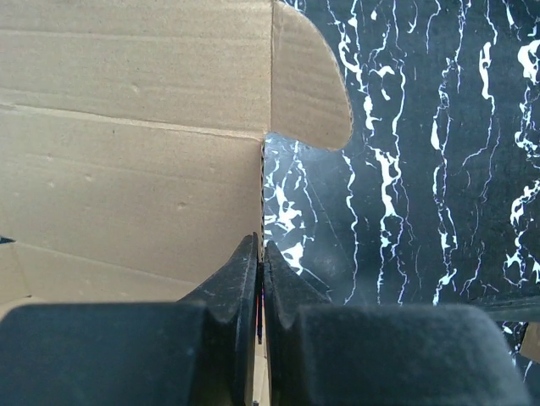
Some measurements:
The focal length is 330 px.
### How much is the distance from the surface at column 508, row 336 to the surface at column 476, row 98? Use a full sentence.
The surface at column 508, row 336 and the surface at column 476, row 98 are 25.1 cm apart.

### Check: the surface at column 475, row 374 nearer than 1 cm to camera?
Nope.

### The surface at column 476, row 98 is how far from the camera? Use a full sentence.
Along the camera's viewing axis, the surface at column 476, row 98 is 32.1 cm out.

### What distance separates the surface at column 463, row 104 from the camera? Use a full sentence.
The range from the camera to the surface at column 463, row 104 is 31.7 cm.

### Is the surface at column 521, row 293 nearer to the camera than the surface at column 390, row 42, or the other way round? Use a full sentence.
Comparing how far the surface at column 390, row 42 and the surface at column 521, row 293 are from the camera, the nearer is the surface at column 390, row 42.

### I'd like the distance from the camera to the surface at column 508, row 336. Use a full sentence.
In camera coordinates, the surface at column 508, row 336 has a depth of 35.4 cm.

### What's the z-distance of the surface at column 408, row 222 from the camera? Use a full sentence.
The surface at column 408, row 222 has a depth from the camera of 31.3 cm.

